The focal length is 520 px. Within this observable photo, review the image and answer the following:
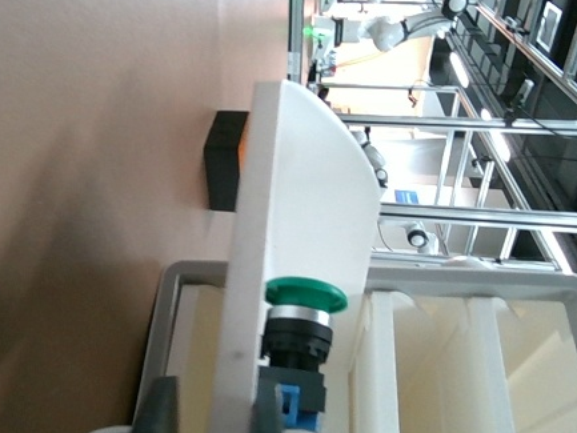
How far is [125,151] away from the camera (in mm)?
283

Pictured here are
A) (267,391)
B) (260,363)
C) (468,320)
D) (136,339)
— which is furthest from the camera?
(468,320)

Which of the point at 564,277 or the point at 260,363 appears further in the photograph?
the point at 564,277

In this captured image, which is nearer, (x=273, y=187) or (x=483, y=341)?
(x=273, y=187)

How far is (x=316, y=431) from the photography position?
0.675 ft

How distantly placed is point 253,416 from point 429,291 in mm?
243

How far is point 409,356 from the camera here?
0.433 meters

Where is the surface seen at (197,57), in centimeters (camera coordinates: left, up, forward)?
(7.6, 13.2, 42.8)

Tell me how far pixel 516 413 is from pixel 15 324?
394mm

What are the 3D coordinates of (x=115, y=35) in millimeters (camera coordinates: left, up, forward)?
(88, 92, 257)

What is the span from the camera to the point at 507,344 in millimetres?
399

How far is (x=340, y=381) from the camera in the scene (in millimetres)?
389

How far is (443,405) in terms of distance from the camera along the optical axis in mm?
413

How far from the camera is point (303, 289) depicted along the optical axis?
223mm

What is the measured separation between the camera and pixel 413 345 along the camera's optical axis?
0.419m

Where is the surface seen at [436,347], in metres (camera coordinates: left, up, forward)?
(-0.119, -0.106, 0.423)

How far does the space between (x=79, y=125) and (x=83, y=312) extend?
87 millimetres

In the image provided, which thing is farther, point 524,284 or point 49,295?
point 524,284

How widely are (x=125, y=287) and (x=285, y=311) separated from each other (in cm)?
11.7

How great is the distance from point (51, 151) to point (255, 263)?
0.321 ft

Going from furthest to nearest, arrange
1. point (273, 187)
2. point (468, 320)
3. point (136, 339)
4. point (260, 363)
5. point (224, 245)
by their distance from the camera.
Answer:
point (224, 245)
point (468, 320)
point (136, 339)
point (260, 363)
point (273, 187)

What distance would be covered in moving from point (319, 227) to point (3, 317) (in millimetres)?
159

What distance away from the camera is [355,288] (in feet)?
1.059
